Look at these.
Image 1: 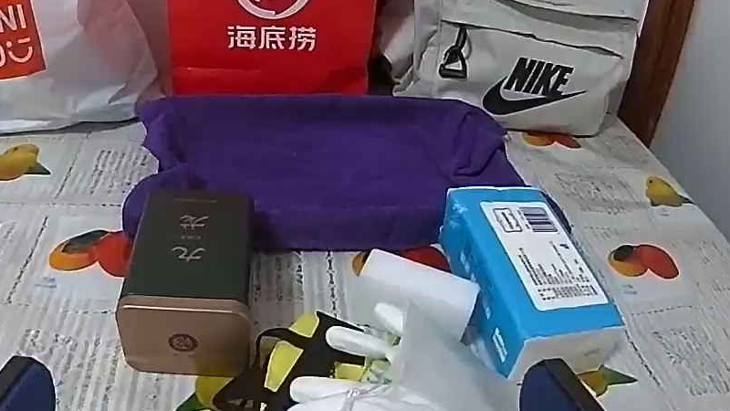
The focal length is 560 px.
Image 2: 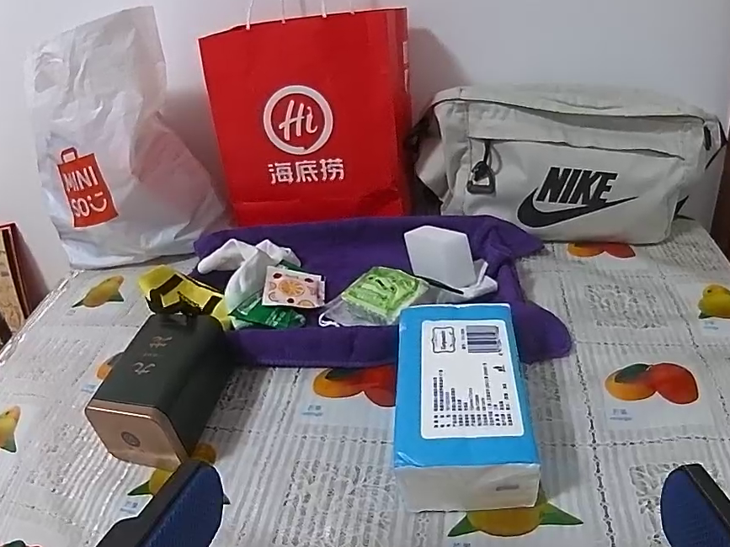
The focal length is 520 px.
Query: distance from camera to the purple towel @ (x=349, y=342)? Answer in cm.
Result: 43.5
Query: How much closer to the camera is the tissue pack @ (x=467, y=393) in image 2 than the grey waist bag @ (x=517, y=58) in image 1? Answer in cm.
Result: 26.3
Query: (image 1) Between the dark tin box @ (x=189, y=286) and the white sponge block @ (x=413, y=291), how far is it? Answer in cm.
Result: 14.5
